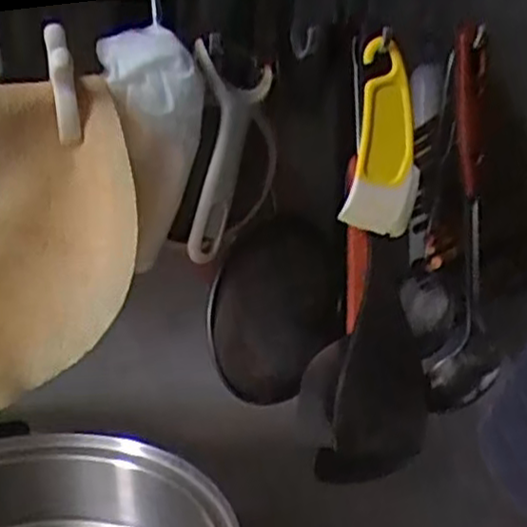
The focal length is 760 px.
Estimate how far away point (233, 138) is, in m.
0.489
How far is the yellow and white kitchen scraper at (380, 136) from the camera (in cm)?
53.5
